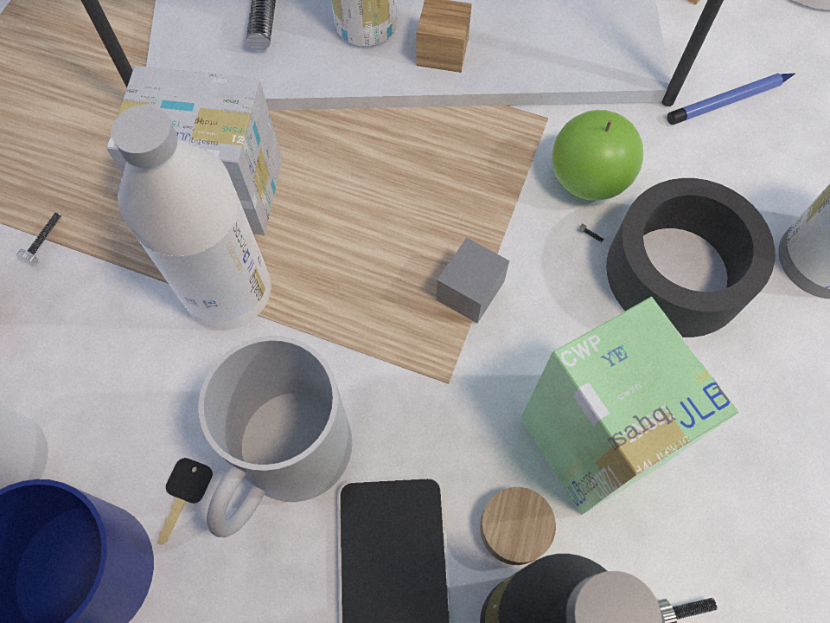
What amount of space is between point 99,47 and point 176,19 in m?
0.072

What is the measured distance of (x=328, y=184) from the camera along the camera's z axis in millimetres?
601

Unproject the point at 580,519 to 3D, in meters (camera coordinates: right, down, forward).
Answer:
(0.109, 0.137, 0.501)

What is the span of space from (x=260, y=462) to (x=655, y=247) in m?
0.332

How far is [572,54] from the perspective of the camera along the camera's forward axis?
63.4 cm

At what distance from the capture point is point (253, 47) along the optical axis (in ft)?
2.046

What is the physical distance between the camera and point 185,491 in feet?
1.656

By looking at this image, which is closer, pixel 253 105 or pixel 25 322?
pixel 253 105

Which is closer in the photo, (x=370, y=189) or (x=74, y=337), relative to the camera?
(x=74, y=337)

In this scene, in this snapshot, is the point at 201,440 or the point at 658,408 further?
the point at 201,440

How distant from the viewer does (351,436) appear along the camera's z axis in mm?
517

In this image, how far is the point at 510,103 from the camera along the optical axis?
2.064 feet

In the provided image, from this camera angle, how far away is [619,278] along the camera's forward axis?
1.789ft

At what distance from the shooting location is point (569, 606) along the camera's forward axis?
27.5 centimetres

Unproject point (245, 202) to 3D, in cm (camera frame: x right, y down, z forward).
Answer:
(-12.0, -7.8, 53.8)

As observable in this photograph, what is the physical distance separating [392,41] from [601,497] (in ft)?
1.342

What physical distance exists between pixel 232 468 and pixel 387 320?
0.174 meters
